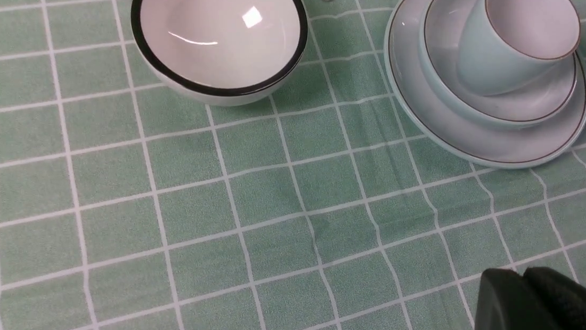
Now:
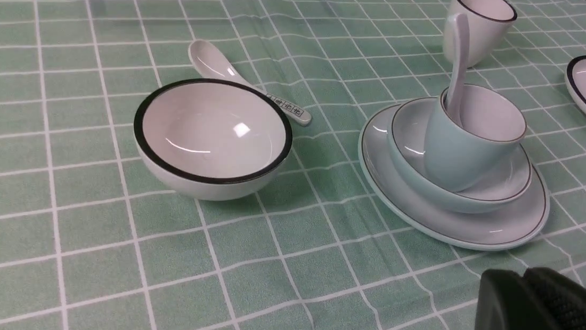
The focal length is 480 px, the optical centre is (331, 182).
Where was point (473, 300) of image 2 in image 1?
[479, 218]
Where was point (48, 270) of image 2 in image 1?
[59, 169]
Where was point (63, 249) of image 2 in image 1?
[72, 147]
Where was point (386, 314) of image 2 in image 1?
[387, 229]
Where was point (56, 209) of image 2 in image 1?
[61, 101]
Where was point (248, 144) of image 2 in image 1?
[259, 38]
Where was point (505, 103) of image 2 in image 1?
[564, 3]
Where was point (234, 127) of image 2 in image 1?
[244, 14]
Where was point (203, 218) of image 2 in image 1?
[211, 116]
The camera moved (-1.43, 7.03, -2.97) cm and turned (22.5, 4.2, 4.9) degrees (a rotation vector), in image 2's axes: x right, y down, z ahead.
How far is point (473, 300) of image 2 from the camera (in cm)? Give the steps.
Same point in image 1: (479, 218)
Lens distortion: small
With the camera's turn undone = (479, 218) rotated by (-22.5, -4.2, -4.9) degrees = (466, 408)
Parallax in y = 408 - 300 = 108 px
Pixels from centre = 408 - 182 = 226 px
Depth = (focal length · move down - pixels from centre · move ahead) / parallax = (480 · 7.03 - 226 · (-2.97)) / 108 = (3374.4 - (-671.22)) / 108 = 4045.62 / 108 = 37.5 cm
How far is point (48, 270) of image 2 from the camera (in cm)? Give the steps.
Same point in image 1: (59, 169)
Lens distortion: small
With the camera's turn undone = (59, 169) rotated by (-22.5, -4.2, -4.9) degrees = (-7, 399)
Parallax in y = 399 - 270 = 129 px
Pixels from centre = 399 - 182 = 217 px
Depth = (focal length · move down - pixels from centre · move ahead) / parallax = (480 · 7.03 - 217 · (-2.97)) / 129 = (3374.4 - (-644.49)) / 129 = 4018.89 / 129 = 31.2 cm
